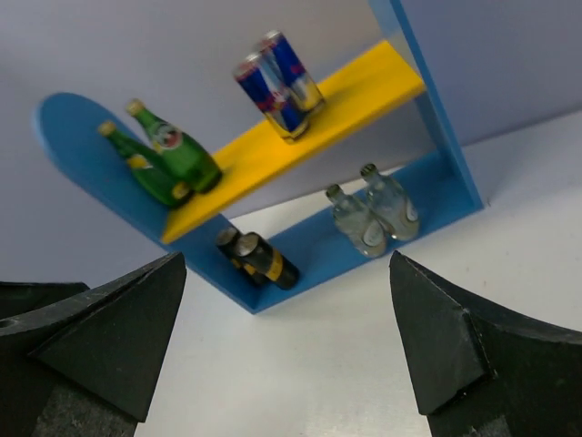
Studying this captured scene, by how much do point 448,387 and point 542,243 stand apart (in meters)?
0.545

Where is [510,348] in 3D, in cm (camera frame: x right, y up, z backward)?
(3.7, -2.3, -6.2)

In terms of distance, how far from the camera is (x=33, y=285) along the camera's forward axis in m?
0.329

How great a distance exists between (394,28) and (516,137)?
36.8 cm

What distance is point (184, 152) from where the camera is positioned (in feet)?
1.927

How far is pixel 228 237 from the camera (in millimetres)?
728

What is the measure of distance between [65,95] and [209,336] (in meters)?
0.558

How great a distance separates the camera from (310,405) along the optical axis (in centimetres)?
57.3

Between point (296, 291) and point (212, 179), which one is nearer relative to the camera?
point (212, 179)

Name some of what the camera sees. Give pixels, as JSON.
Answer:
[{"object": "shelf", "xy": [273, 137]}]

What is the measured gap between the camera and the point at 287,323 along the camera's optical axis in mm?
707

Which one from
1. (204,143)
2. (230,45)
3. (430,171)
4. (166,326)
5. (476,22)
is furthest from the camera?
(204,143)

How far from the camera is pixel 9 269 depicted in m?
0.747

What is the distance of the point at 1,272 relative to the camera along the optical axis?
0.735m

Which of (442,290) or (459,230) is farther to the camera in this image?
(459,230)

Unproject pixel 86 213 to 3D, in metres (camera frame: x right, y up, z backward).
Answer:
(-0.542, 0.008, -0.908)

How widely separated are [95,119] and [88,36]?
242mm

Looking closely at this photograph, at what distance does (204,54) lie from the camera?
706mm
